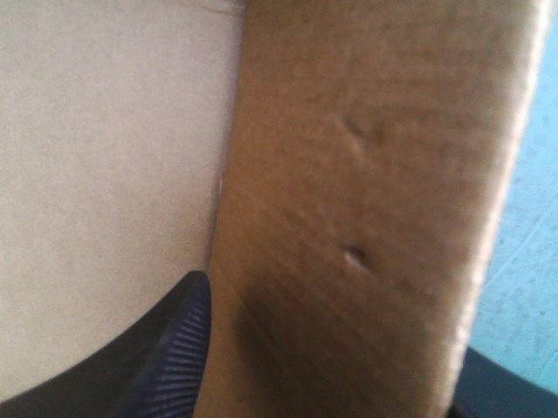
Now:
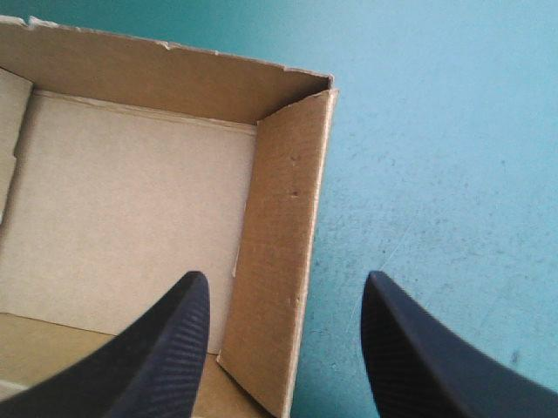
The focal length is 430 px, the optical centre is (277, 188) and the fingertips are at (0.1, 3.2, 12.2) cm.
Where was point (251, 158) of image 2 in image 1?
[230, 59]
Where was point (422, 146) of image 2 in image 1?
out of view
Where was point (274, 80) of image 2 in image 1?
out of view
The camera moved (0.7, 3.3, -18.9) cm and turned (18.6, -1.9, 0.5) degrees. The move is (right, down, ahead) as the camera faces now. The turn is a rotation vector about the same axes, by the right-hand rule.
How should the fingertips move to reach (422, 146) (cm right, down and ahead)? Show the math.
Same point in image 1: out of view, so can't triangulate
Depth by eye ≈ 34.0 cm
Right of the camera = (x - centre x) × depth / focal length = (422 - 277) × 34.0 / 430 = 11.5 cm
Down from the camera = (y - centre y) × depth / focal length = (146 - 188) × 34.0 / 430 = -3.3 cm
From the fingertips = (right, down, depth) - fingertips = (11.5, -3.3, 34.0) - (0.1, 3.2, 12.2) = (11.4, -6.5, 21.8) cm
If I closed now, would that point be between the fingertips? no
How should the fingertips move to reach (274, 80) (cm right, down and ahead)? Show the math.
Same point in image 1: out of view, so can't triangulate
Depth by eye ≈ 25.3 cm
Right of the camera = (x - centre x) × depth / focal length = (274 - 277) × 25.3 / 430 = -0.2 cm
Down from the camera = (y - centre y) × depth / focal length = (80 - 188) × 25.3 / 430 = -6.4 cm
From the fingertips = (right, down, depth) - fingertips = (-0.2, -6.4, 25.3) - (0.1, 3.2, 12.2) = (-0.3, -9.6, 13.1) cm
If I closed now, would that point be between the fingertips? no
